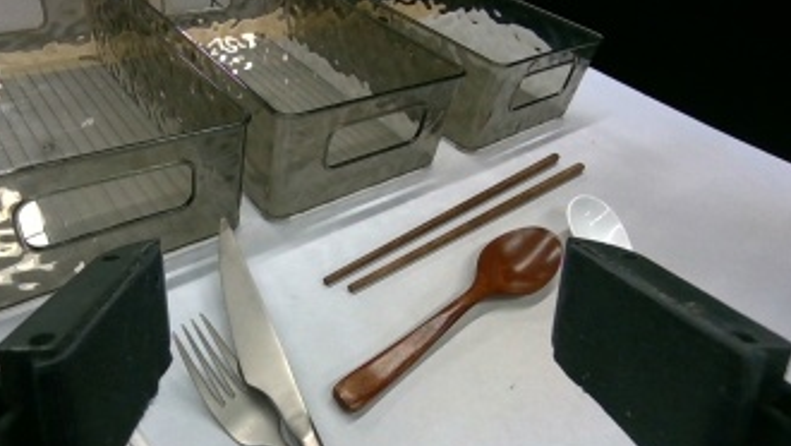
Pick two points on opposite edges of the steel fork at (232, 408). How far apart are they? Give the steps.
Real size ≈ 2.1 cm
Endpoints: (217, 420), (257, 391)
Size in pixels = √((257 - 217)² + (420 - 391)²) = 49 px
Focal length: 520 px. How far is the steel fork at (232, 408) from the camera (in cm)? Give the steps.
Depth = focal length × real size / size in pixels = 520 × 2.1 / 49 = 22.3 cm
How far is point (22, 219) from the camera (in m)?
0.29
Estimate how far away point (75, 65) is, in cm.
43.2
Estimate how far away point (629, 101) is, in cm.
54.9
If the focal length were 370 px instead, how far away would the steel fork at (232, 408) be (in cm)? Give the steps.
Depth = focal length × real size / size in pixels = 370 × 2.1 / 49 = 15.9 cm
